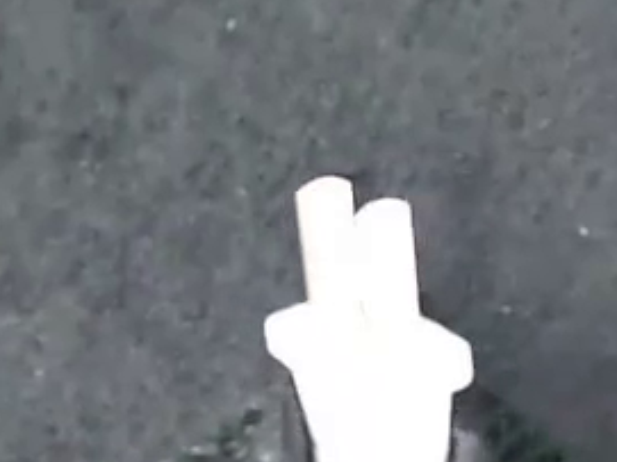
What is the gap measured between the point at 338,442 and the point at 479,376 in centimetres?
1.8

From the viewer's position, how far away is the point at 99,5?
0.11 metres

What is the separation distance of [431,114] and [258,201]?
21 mm

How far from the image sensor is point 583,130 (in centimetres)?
10.9

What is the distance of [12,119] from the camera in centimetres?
11.1

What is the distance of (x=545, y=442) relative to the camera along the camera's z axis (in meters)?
0.11

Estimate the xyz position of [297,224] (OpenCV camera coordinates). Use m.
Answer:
(-0.001, -0.001, 0.113)

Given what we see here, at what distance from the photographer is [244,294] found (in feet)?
0.38

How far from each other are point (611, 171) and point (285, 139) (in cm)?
3.5

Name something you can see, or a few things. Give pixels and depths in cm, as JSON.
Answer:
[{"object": "white two-prong plug", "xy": [365, 365], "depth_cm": 11.1}]

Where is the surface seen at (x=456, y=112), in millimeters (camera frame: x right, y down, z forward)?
(16, -12, 109)

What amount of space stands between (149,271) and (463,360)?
0.04 meters

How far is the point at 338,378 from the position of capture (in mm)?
111

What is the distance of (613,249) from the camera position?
0.370ft

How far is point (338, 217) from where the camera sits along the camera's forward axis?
0.11 metres
